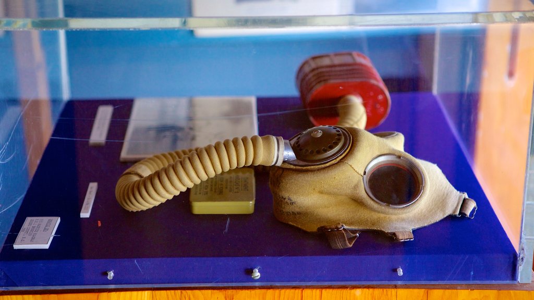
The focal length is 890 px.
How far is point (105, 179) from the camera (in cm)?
121.3
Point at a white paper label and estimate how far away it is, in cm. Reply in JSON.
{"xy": [37, 233], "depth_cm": 109.7}
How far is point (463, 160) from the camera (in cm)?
125.1
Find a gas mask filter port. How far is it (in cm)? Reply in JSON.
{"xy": [319, 146], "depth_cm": 106.2}
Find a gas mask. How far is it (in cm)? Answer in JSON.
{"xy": [315, 178], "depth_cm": 106.6}
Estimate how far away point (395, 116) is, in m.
1.35
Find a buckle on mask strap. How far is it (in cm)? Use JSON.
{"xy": [339, 235], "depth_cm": 107.3}
